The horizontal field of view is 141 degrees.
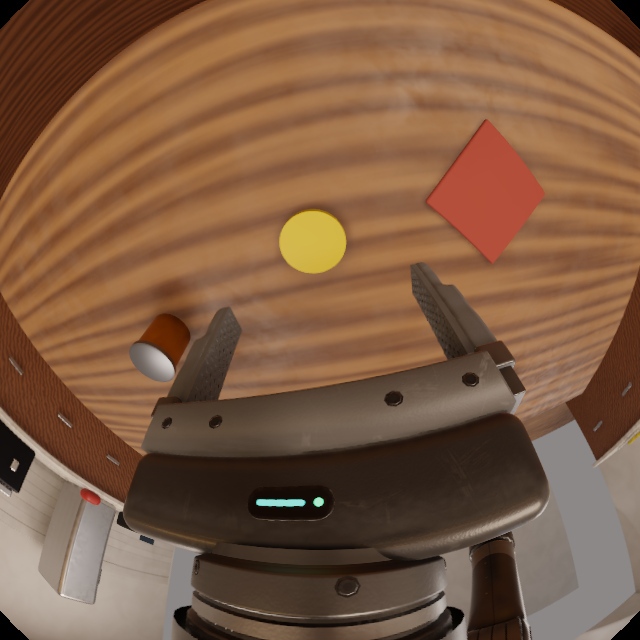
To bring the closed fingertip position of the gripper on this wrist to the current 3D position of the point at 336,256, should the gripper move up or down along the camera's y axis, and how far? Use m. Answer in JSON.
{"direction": "up", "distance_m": 0.046}

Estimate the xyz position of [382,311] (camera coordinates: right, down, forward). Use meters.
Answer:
(0.069, -0.009, 0.281)

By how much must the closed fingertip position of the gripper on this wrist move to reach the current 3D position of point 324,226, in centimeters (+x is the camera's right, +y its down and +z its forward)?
(0.4, -6.9, 6.4)

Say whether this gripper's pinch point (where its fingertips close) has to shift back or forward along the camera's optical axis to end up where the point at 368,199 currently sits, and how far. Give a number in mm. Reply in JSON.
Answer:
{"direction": "forward", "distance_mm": 57}

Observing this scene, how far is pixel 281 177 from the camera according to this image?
7.86 inches

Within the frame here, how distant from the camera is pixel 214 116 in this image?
6.39 inches

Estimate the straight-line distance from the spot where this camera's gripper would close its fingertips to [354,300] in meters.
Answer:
0.125

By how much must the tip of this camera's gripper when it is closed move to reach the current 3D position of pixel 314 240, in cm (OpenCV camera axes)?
(-0.5, -5.8, 7.2)

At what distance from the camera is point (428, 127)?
168 mm

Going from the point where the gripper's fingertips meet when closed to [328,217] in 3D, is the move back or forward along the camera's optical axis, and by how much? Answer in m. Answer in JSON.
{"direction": "forward", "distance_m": 0.059}

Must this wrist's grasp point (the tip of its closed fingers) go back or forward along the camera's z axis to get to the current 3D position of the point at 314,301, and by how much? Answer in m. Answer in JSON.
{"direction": "forward", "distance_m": 0.120}

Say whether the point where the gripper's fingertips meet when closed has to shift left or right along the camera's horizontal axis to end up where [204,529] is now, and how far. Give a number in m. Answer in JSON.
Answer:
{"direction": "left", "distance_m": 0.026}

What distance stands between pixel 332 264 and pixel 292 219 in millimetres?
56

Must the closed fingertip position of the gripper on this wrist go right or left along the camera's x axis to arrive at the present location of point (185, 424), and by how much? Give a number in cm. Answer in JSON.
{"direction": "left", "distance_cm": 4.2}

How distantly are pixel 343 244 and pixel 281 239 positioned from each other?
0.056 meters

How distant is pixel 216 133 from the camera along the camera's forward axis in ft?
0.565

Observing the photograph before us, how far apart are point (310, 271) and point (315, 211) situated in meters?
0.058

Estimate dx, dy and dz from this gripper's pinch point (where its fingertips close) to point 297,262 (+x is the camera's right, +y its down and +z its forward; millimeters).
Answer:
(-21, -41, 84)

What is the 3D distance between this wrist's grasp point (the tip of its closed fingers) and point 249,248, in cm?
12.2

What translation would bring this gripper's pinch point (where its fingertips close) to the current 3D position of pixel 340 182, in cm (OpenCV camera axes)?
(1.8, -10.6, 4.9)
